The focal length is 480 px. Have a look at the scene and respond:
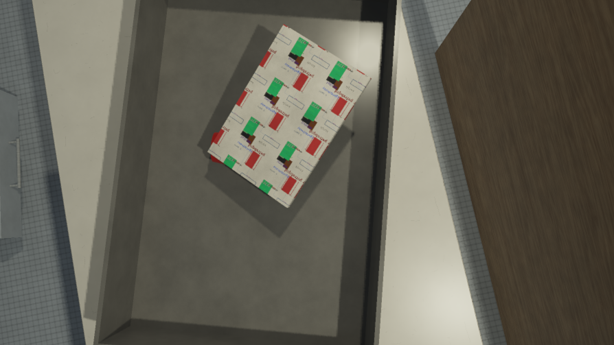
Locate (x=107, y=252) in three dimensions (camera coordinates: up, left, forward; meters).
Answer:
(-0.115, 0.287, 0.695)

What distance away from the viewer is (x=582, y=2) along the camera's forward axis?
88.1 centimetres

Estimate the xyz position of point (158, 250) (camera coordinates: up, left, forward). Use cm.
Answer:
(-13.0, 24.9, 81.0)

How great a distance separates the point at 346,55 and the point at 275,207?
0.29 m

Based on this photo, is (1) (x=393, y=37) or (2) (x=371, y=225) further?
(2) (x=371, y=225)

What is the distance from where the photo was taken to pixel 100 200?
0.82m

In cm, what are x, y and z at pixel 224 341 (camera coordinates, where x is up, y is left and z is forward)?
(-26.3, 12.9, 75.1)

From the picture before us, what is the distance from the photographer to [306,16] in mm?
846

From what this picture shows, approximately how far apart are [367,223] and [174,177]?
1.101ft

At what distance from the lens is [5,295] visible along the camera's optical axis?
5.726 feet

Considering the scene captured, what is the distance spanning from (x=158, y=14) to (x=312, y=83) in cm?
30.7

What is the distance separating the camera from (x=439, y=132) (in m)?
1.77

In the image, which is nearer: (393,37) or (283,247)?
(393,37)

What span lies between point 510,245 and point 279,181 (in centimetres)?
100.4

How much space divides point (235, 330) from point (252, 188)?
23.5 centimetres

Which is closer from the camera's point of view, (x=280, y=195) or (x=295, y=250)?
(x=280, y=195)

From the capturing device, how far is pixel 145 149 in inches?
31.70

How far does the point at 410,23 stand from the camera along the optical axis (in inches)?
71.38

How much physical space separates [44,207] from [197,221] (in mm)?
1239

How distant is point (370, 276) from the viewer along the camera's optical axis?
2.561 ft

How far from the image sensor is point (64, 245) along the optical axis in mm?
1759
